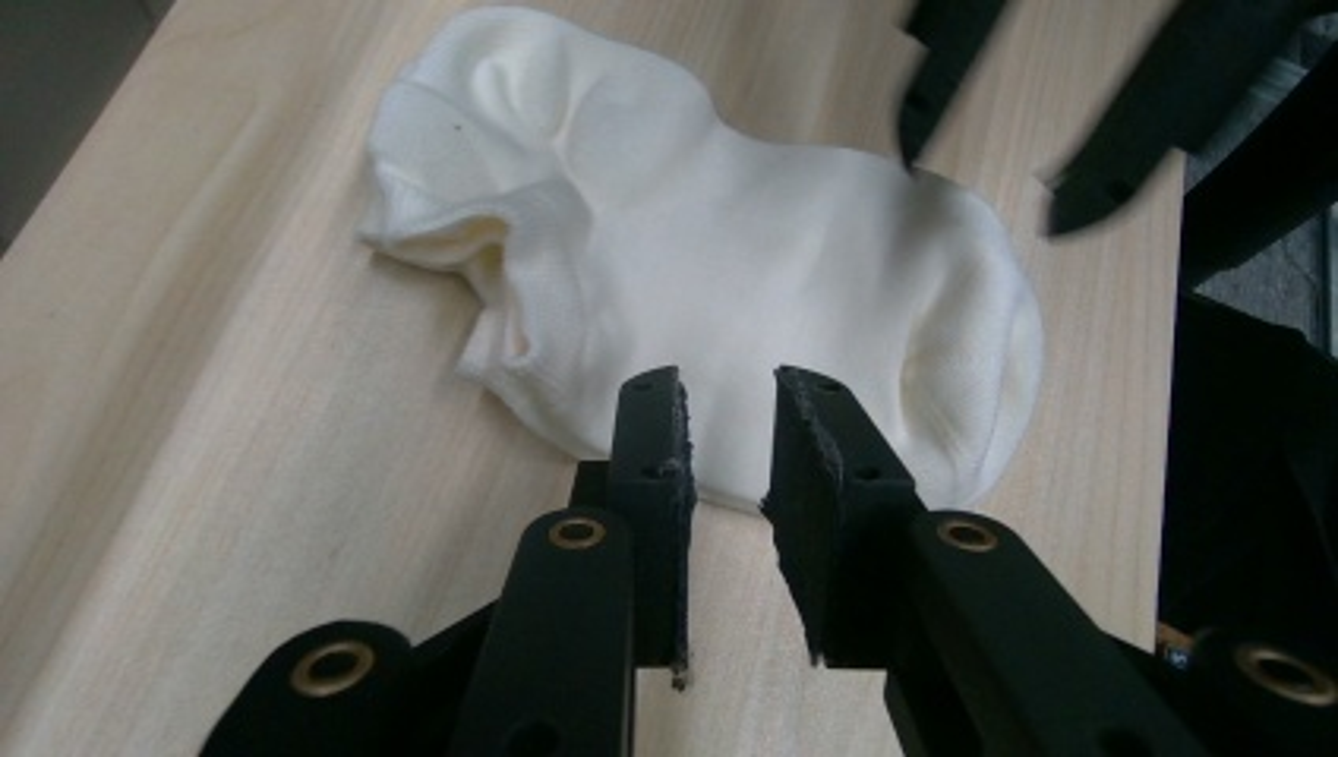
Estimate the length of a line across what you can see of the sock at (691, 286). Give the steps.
Physical span: about 15.1 cm
Endpoints: (368, 148), (1023, 429)
Span in pixels = sqrt((1023 - 368)^2 + (429 - 148)^2) = 713 px
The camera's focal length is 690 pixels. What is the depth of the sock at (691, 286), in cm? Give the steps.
Distance = focal length * physical span / span in pixels = 690 * 15.1 / 713 = 14.6 cm
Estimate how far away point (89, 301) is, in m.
0.136
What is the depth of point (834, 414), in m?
0.084
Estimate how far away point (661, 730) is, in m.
0.130
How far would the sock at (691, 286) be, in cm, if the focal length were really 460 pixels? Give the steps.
Distance = focal length * physical span / span in pixels = 460 * 15.1 / 713 = 9.7 cm
